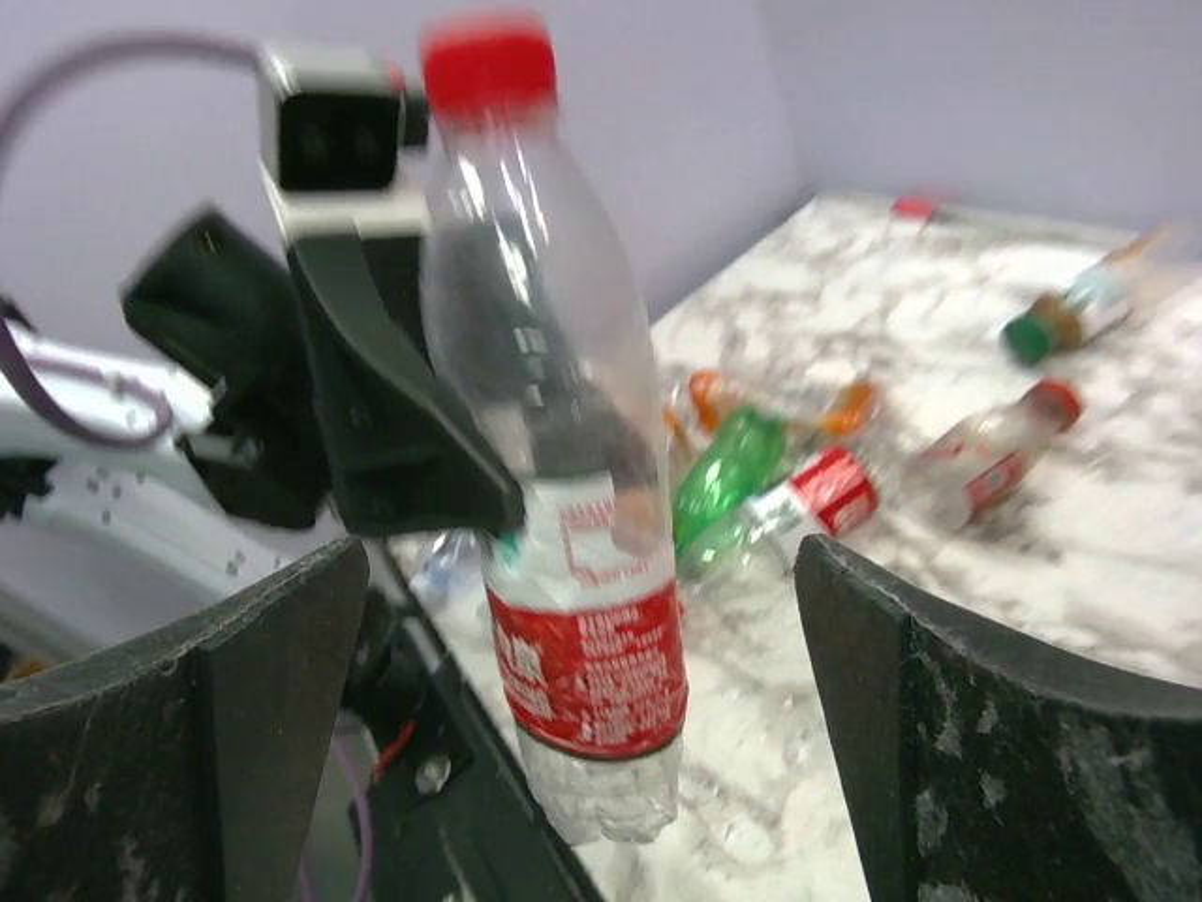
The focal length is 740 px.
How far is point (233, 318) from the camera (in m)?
0.292
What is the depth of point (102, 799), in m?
0.073
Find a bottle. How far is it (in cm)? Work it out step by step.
Position in the image: (990, 450)
Edge pixels: (690, 549), (1052, 439)
Span in the image = sqrt((1052 - 690)**2 + (549 - 439)**2) = 378 px
Real span ~ 28.5 cm
Depth = focal length * real span / span in the image = 740 * 28.5 / 378 = 55.8 cm
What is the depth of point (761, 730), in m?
0.507
